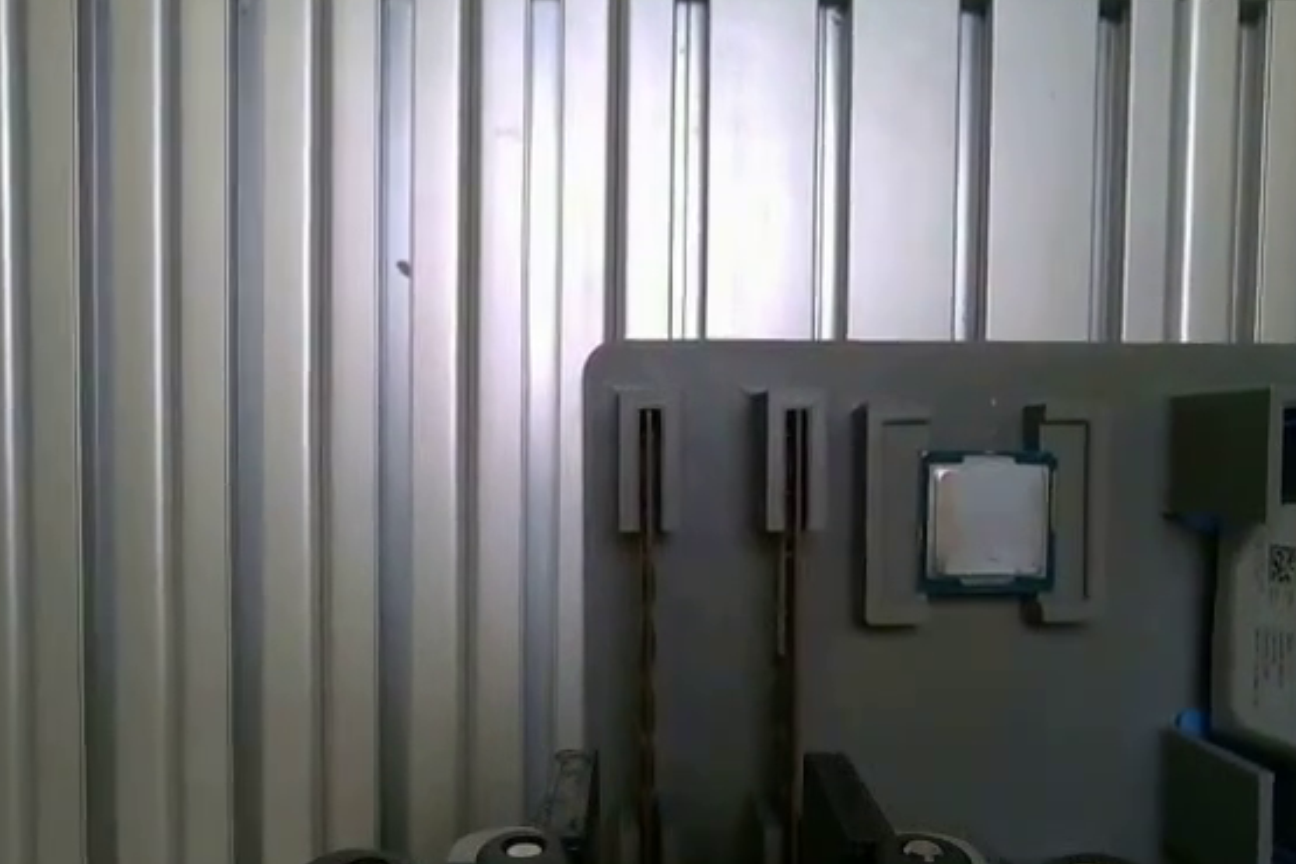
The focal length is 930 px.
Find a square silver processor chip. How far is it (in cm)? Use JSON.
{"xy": [986, 500], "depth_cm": 23.7}
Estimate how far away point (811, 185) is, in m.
0.252
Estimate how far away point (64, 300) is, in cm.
24.5
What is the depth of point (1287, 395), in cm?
21.4
